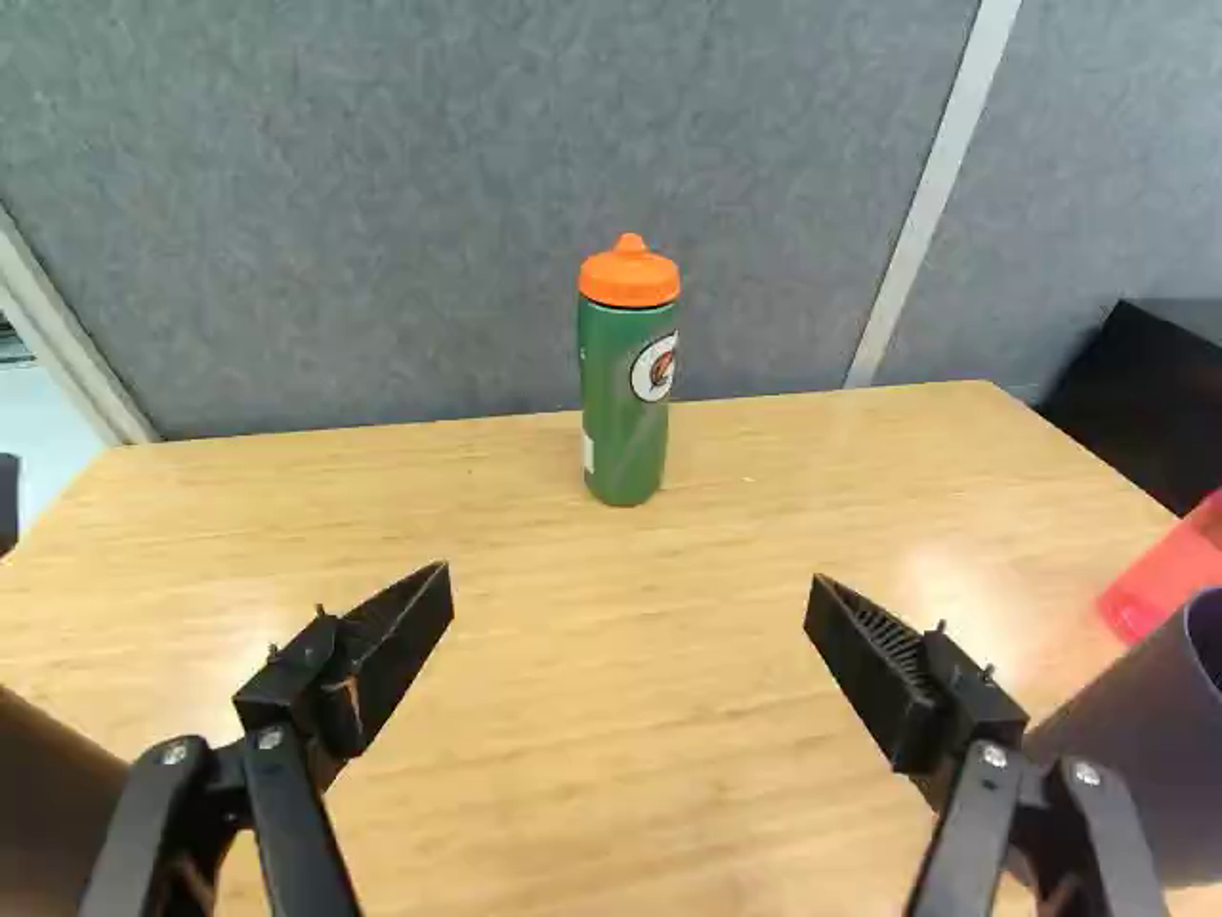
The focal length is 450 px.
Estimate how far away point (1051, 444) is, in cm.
50.9
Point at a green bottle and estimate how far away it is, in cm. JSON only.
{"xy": [625, 285], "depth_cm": 29.3}
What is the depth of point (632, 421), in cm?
35.7
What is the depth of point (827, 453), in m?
0.489
